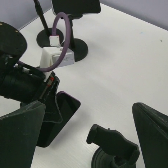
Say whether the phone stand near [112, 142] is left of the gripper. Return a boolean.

false

